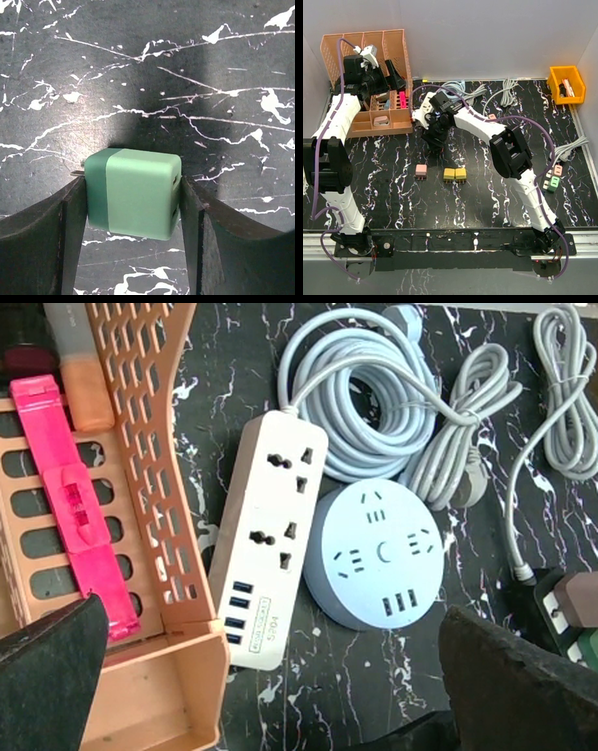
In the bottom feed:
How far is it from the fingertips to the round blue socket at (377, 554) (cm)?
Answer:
25.7 cm.
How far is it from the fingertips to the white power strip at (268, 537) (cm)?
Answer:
20.2 cm.
